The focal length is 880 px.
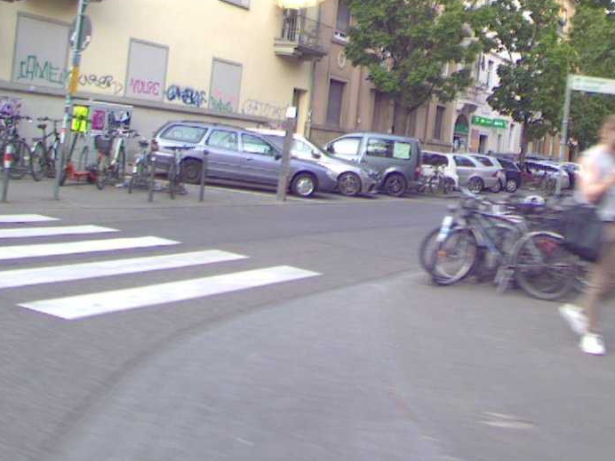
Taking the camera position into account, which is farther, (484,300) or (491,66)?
(491,66)

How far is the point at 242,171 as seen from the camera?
21158 mm

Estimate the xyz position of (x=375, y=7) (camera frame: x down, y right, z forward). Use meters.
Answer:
(-6.91, 2.19, 27.61)

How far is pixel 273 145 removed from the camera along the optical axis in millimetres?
21350

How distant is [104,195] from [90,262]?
7.20m

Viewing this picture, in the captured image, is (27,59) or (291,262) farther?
(27,59)

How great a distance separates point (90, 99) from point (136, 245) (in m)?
13.7

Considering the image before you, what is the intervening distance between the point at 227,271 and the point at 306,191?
12145 millimetres

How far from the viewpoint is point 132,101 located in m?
24.6

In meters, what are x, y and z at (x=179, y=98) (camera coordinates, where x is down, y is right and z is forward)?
(-3.86, -3.78, 26.57)

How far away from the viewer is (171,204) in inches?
623

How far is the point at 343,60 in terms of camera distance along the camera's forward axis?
35556 mm

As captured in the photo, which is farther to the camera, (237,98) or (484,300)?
(237,98)

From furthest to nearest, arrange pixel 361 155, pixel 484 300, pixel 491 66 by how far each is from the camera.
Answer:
pixel 491 66 > pixel 361 155 > pixel 484 300

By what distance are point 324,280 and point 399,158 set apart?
17.0 metres

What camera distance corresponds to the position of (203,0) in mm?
26847

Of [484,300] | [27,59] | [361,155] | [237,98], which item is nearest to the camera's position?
[484,300]

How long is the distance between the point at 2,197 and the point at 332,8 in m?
22.8

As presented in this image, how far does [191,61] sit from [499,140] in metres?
34.6

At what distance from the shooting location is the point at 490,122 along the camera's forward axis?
5428 cm

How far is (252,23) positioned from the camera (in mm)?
29389

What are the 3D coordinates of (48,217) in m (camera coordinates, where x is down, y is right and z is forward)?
(-0.20, -3.42, 12.13)

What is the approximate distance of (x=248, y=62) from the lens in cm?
2947
